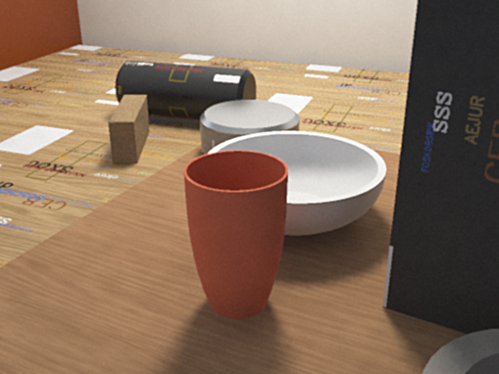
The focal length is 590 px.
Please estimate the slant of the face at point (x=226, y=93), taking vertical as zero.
21°.
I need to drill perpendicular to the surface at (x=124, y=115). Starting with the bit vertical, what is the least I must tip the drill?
0°.
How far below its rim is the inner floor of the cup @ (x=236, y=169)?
74 millimeters.
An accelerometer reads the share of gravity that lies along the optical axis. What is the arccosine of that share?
65°.
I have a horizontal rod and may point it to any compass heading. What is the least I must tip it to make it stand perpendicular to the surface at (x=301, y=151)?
19°.
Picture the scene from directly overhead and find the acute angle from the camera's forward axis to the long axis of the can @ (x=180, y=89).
72°.
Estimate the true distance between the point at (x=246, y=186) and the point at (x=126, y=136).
203 millimeters.
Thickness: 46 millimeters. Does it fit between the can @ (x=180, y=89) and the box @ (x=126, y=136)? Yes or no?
No.
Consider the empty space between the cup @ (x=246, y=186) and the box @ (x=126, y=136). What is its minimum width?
191 millimeters.
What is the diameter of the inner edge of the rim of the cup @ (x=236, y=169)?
48 millimeters.
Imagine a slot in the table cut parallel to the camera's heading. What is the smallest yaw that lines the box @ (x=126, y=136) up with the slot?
1°.
